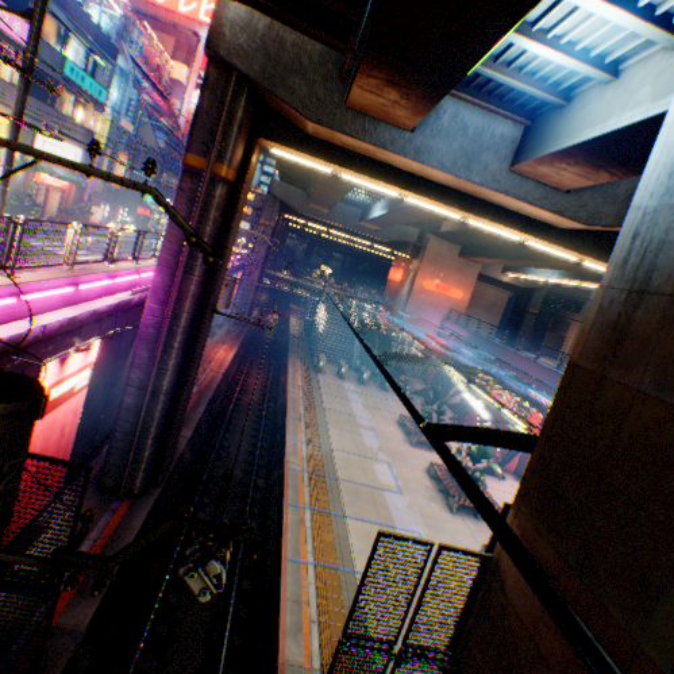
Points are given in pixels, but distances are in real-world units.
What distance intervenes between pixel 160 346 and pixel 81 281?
2.92 meters

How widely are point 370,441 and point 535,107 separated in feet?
62.8

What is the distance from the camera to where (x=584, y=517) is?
6945 millimetres

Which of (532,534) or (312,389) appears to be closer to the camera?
(532,534)

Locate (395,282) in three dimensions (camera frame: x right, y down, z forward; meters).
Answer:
(7.30, -6.83, 53.70)

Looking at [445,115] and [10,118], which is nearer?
[10,118]

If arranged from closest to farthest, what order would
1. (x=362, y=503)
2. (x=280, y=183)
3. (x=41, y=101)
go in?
(x=362, y=503), (x=41, y=101), (x=280, y=183)

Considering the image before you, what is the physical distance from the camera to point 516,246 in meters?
34.0

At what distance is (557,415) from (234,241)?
37.9 ft

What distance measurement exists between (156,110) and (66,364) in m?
50.6

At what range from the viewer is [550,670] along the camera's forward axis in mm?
6816

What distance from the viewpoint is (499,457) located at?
26.6 metres

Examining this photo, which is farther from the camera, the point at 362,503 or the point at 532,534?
the point at 362,503

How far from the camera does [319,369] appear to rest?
122 feet

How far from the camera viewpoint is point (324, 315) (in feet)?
133

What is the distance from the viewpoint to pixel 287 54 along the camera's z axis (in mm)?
11931

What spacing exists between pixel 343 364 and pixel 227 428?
14.8 m

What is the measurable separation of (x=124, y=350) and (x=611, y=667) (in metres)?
16.0

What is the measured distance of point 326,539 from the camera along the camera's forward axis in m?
15.7

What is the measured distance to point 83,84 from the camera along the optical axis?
89.4ft

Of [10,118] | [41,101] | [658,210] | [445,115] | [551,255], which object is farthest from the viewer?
[551,255]

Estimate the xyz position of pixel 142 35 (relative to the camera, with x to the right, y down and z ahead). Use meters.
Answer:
(-20.25, -31.45, 44.36)

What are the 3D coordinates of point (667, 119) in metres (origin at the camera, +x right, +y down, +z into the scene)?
(5.88, -3.87, 7.41)
